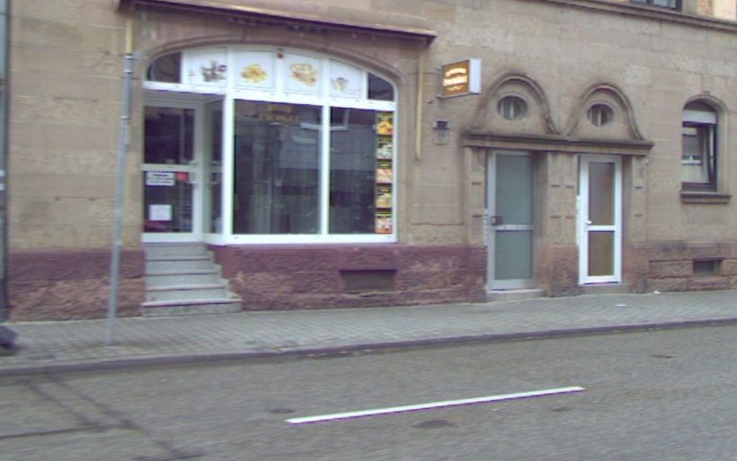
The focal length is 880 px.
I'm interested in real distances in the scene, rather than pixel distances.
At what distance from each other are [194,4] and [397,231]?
14.9ft

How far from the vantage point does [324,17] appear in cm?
1251

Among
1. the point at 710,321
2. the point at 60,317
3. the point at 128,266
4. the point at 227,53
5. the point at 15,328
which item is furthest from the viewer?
the point at 710,321

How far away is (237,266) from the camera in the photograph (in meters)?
12.0

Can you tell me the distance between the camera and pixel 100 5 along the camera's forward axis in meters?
10.9

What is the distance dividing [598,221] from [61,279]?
9.60 metres

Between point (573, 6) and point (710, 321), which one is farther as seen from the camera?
point (573, 6)

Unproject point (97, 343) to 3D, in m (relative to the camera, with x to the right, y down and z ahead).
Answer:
(-2.80, 1.13, 9.01)

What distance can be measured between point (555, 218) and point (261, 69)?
228 inches

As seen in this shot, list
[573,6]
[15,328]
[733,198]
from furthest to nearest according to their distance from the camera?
[733,198] > [573,6] > [15,328]

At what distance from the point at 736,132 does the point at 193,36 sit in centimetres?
1149

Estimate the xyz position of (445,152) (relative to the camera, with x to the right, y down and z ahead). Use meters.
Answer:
(1.19, -1.18, 13.97)

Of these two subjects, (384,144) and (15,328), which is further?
(384,144)

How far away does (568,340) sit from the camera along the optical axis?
10.8 meters

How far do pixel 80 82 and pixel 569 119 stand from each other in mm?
8376

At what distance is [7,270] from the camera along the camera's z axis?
409 inches

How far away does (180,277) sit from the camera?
1198cm

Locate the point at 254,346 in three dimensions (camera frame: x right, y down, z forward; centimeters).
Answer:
(-125, 121, 963)

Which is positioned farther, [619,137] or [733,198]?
[733,198]

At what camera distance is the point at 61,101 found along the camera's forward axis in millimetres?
10685

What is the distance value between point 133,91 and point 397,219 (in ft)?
14.8

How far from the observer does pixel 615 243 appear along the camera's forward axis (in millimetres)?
16421

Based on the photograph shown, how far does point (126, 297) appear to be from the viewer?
36.7 ft
